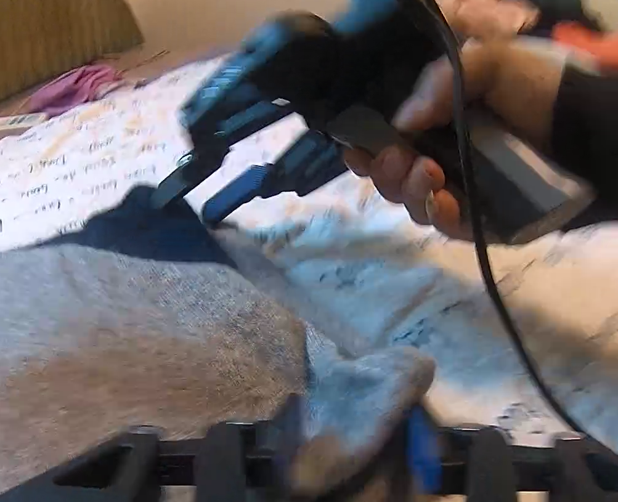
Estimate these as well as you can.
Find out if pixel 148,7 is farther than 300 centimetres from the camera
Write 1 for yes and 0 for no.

0

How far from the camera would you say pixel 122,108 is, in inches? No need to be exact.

25 inches

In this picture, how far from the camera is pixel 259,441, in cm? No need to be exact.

9 centimetres

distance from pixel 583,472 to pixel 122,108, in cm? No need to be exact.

71 centimetres

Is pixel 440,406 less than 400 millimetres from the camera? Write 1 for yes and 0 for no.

1

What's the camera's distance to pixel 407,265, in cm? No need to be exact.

27 centimetres

